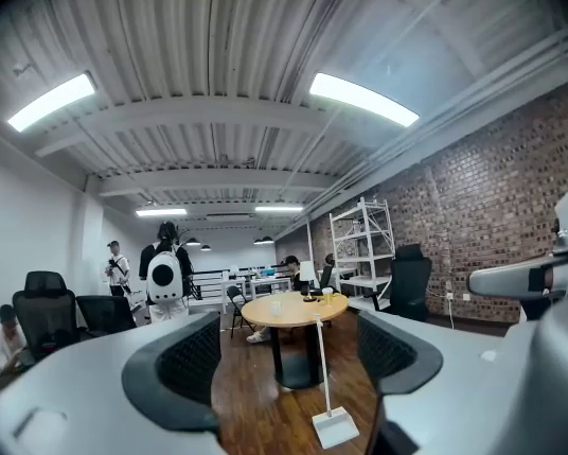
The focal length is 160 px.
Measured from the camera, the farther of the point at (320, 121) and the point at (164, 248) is the point at (320, 121).
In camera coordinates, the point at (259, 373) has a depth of 3.9 feet.
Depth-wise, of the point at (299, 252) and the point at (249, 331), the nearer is the point at (249, 331).
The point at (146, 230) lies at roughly 14.3 feet from the camera.
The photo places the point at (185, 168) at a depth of 8.7 feet.
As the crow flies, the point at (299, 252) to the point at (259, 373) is 15.7 feet.
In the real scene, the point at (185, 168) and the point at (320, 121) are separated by 8.0 feet, point to point.
